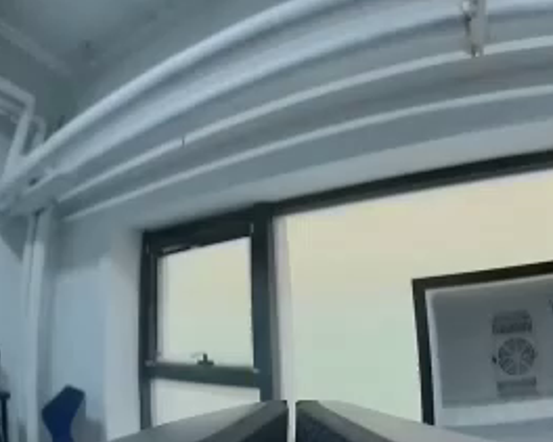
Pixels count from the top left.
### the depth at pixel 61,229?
211.9 cm.

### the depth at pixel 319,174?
138.6 cm.

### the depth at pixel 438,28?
86.7 cm.

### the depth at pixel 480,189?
126.2 cm.

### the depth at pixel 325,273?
148.8 cm.

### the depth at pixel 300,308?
149.6 cm.

